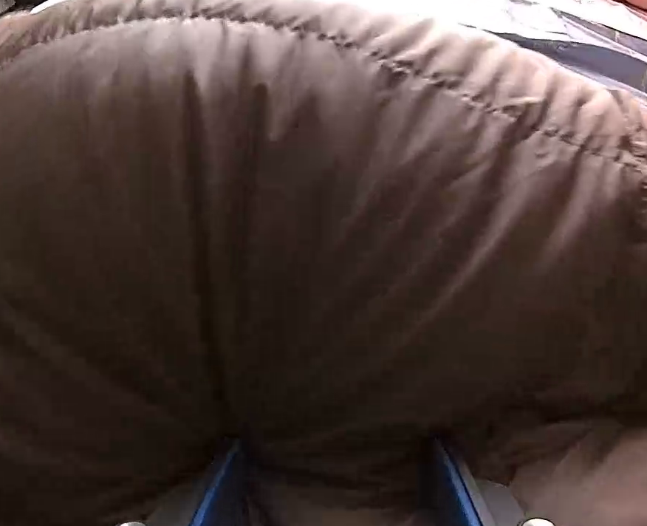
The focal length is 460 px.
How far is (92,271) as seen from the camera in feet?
0.268

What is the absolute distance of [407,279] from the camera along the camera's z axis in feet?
0.282

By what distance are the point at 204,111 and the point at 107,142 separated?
0.064 ft

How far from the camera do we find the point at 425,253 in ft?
0.279

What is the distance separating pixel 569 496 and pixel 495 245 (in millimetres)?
63

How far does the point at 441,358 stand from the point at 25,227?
8.8cm

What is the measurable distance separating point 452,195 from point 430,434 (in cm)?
5.3

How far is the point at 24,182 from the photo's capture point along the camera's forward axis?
2.96 inches

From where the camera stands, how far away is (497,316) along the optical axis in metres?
0.086

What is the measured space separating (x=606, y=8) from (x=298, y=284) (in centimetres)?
96.5

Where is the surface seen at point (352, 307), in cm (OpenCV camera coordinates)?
(0.6, 0.9, 8.8)

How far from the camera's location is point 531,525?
6.4cm

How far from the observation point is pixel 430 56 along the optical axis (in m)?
0.093

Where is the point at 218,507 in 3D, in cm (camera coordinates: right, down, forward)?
(-2.1, 4.8, 7.9)

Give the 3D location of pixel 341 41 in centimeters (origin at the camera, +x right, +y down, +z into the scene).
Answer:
(0.3, -4.9, 9.2)

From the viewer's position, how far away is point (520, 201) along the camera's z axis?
84 millimetres

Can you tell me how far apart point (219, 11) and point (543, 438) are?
4.94 inches

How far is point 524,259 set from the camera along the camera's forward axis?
0.083 m
